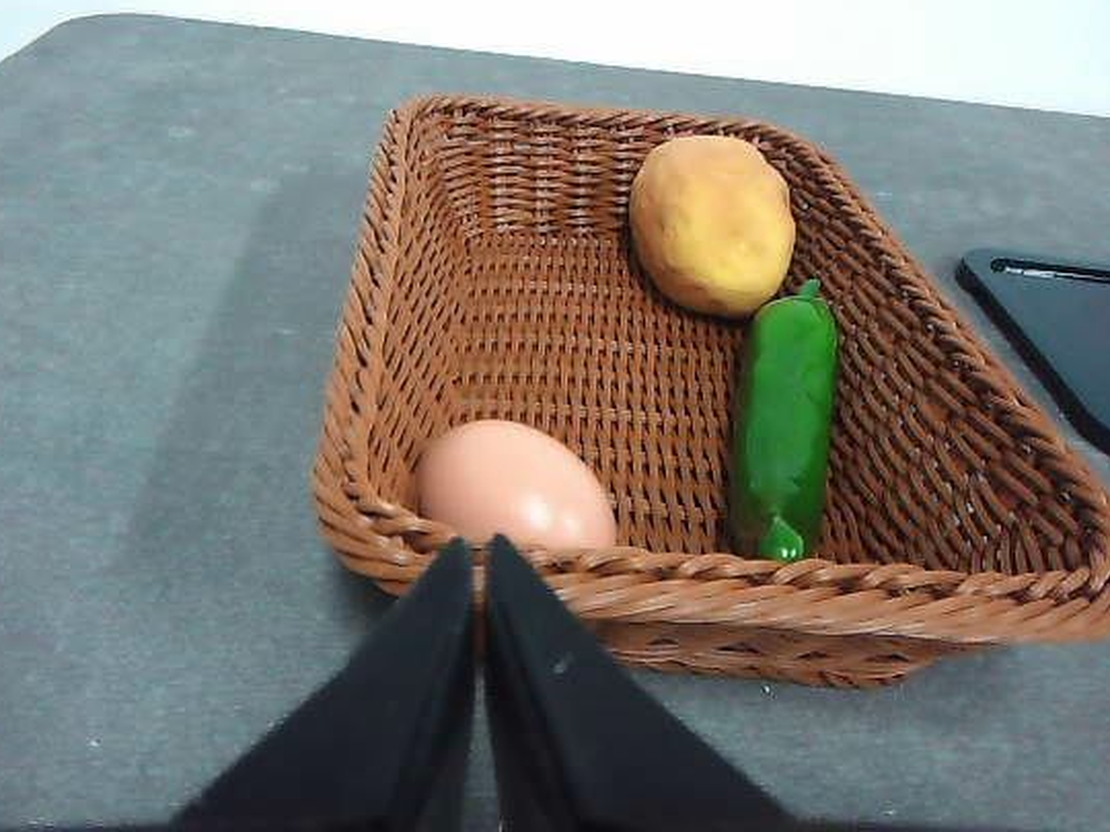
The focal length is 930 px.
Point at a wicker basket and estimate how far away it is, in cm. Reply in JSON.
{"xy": [502, 303], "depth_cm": 38.6}
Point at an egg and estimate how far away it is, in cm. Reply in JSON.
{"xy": [494, 477], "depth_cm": 23.8}
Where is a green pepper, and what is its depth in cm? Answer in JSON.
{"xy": [790, 358], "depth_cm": 31.4}
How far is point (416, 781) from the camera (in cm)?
8.0
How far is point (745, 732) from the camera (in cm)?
23.9
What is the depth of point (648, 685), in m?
0.247
